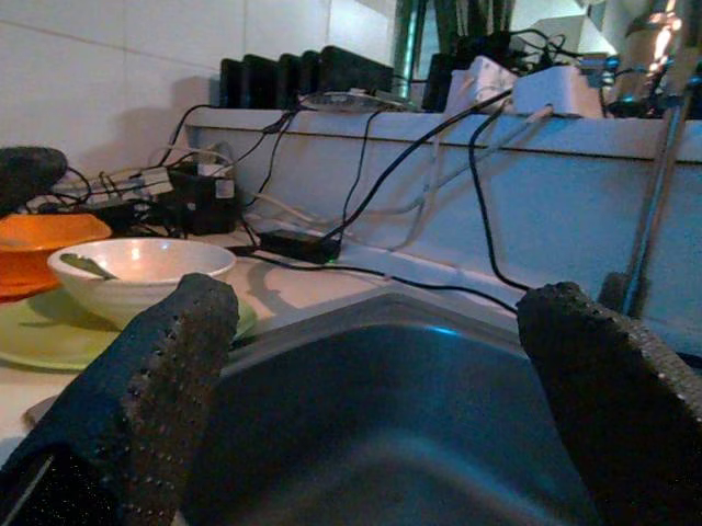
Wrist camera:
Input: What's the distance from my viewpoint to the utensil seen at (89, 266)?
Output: Measured from the camera, the utensil seen at (89, 266) is 35.9 cm away.
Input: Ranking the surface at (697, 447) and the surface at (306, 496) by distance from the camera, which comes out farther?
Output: Of the two, the surface at (697, 447) and the surface at (306, 496), the farther is the surface at (306, 496).
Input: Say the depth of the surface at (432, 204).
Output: The surface at (432, 204) has a depth from the camera of 60.0 cm.
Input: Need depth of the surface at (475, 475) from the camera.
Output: Looking through the camera, the surface at (475, 475) is about 48.2 cm away.
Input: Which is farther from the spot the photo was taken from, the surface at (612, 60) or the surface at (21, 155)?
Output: Of the surface at (612, 60) and the surface at (21, 155), the camera is farther from the surface at (612, 60).
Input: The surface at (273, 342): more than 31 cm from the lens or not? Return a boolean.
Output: true
